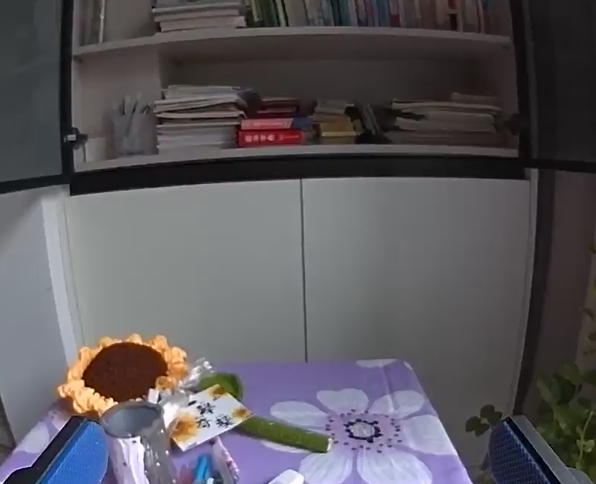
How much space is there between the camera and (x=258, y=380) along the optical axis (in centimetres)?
72.5

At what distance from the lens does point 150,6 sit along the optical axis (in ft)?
3.057

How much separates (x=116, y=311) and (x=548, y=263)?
1021 millimetres

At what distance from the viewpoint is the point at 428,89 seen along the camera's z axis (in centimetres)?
122.3

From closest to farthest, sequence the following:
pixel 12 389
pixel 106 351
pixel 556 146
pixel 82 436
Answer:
pixel 82 436
pixel 106 351
pixel 556 146
pixel 12 389

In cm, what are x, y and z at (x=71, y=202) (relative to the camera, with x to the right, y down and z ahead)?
(-49.8, -9.5, 92.5)

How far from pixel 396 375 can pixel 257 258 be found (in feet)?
1.286

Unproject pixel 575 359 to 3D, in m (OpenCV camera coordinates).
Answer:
(0.629, 0.251, 0.875)

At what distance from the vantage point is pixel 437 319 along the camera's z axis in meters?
1.002

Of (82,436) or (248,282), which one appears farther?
(248,282)

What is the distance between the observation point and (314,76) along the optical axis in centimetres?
121.4

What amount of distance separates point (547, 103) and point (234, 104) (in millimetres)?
695

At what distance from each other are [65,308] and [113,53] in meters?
0.593

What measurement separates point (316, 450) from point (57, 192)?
77.2 centimetres

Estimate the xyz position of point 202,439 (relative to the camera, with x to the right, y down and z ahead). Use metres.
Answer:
(-0.120, 0.244, 0.524)

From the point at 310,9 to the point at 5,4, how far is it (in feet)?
2.321

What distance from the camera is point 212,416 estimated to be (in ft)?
1.851

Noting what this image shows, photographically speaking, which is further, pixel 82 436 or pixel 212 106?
pixel 212 106

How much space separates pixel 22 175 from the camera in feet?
2.564

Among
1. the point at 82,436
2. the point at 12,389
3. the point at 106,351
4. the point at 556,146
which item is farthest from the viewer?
the point at 12,389

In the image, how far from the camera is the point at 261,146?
0.944 meters

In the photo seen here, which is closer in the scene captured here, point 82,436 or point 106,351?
point 82,436

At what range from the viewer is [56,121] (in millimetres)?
883
